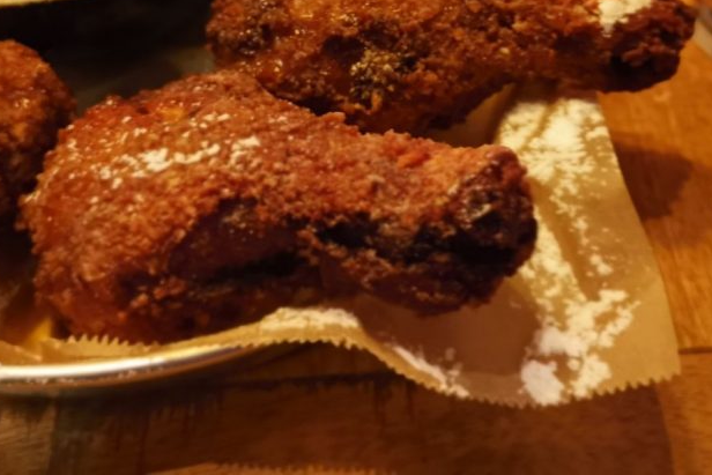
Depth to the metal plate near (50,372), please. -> 29.7 centimeters
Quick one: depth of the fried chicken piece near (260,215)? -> 31.2 centimeters
